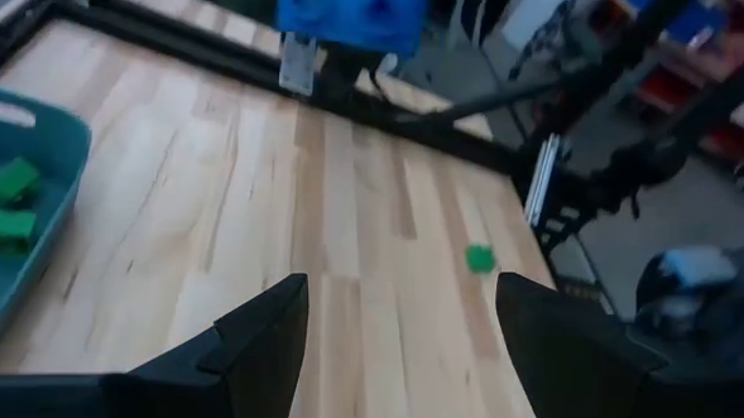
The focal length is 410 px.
Q: fingertip offset to the teal bin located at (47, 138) in gripper frame in metres? Count right and down and forward as positive.

[-0.275, -0.007, +0.243]

lateral delta fingertips to the block located at (10, 185)
Report lengths in metres. Use signs: + is right.

-0.289

How much does the wrist need to advance for the fingertips to be even with the block located at (10, 185) in metres?

0.212

